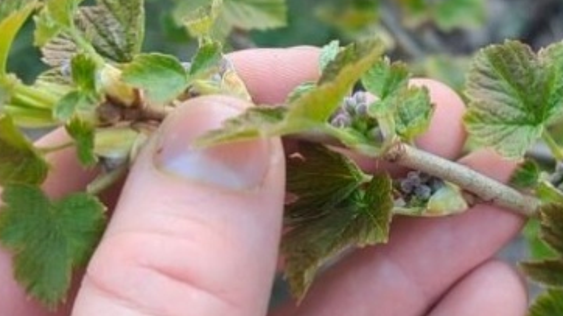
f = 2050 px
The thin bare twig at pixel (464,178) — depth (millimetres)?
It's about 312 mm away.

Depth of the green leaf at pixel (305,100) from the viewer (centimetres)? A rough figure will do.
Maybe 28 cm.

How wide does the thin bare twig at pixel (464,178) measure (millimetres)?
About 3 mm, judging by the image.

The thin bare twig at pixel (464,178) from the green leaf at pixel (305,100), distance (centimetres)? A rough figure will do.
Just about 4 cm.

